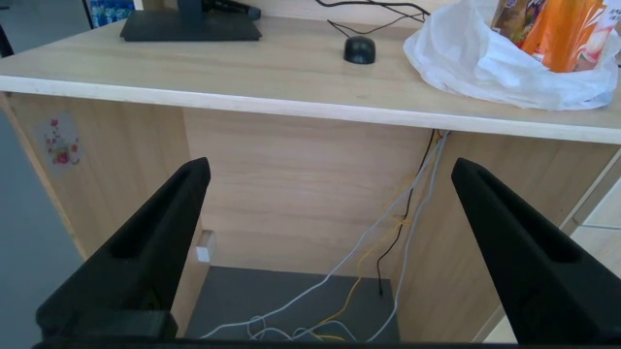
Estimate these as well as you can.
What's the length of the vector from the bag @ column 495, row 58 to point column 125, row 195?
About 709 millimeters.
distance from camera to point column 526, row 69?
About 321 millimeters.
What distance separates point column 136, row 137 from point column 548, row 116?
About 713 millimeters.
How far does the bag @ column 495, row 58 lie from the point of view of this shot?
About 327 millimeters.
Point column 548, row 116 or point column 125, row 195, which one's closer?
Point column 548, row 116.
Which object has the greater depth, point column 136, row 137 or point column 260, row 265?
Point column 260, row 265.
